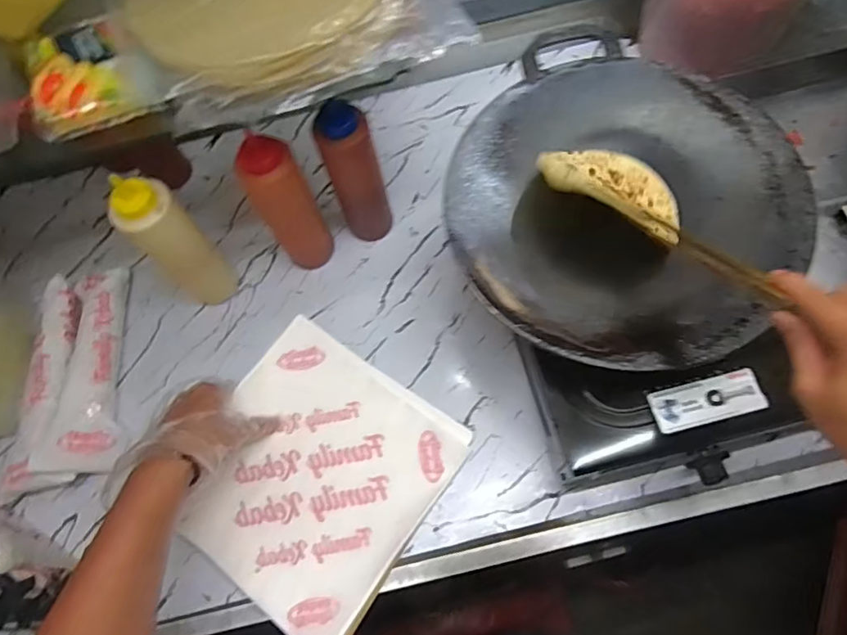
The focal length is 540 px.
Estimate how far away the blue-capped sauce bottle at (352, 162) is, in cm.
60.6
